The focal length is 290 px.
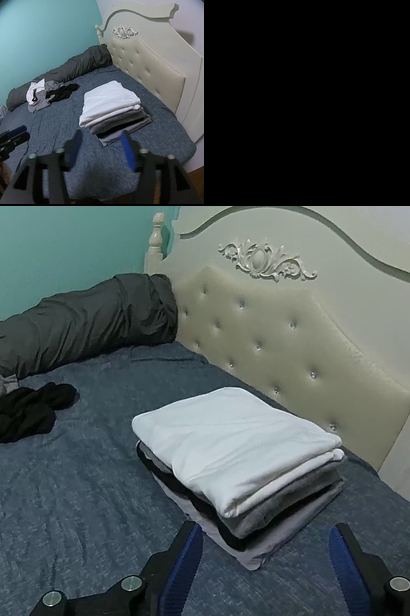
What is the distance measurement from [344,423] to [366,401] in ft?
0.272

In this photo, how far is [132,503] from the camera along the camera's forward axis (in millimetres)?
508

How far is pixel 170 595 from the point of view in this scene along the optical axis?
72 mm

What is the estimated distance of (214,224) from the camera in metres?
0.829

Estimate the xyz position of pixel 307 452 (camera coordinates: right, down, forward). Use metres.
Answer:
(0.144, 0.057, 0.382)

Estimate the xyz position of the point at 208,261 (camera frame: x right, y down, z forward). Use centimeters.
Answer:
(-1.3, -51.5, 89.7)

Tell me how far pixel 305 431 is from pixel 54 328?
0.928 meters

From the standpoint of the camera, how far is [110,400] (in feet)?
2.647

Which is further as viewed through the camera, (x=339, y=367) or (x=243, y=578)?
(x=339, y=367)

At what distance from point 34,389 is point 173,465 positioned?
0.688 meters

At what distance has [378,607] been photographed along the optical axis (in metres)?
0.053

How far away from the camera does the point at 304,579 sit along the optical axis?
364mm

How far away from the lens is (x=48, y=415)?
0.695 metres

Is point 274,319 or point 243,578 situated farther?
point 274,319

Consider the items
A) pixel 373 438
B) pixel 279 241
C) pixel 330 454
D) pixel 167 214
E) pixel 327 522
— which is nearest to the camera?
pixel 330 454

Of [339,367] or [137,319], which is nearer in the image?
[339,367]

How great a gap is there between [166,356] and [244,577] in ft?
2.656

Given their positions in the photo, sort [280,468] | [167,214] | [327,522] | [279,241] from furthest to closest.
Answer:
[167,214] > [279,241] > [327,522] > [280,468]

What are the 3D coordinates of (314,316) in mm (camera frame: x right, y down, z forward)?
(250, -232, 624)

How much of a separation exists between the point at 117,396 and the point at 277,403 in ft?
1.514

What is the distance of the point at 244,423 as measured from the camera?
48.1 centimetres

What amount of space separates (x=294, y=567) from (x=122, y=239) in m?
1.376

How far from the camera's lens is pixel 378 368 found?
529 millimetres
